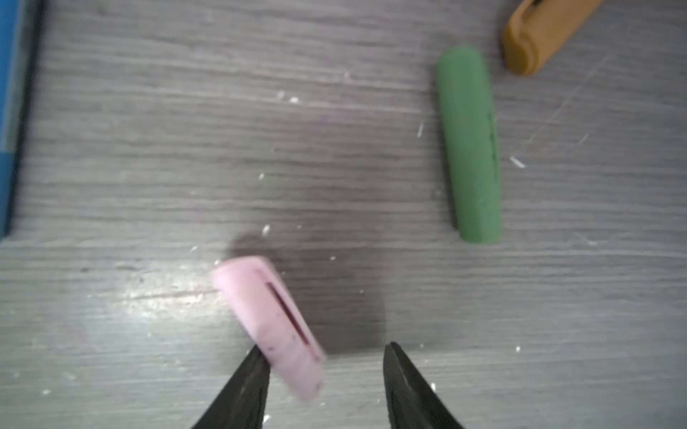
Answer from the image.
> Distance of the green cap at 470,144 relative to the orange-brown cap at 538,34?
The real-world distance between the orange-brown cap at 538,34 and the green cap at 470,144 is approximately 3.3 cm.
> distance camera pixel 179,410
The distance from the camera to pixel 179,410 is 9.9 cm.
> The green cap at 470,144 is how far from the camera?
The camera is separated from the green cap at 470,144 by 7.5 cm.
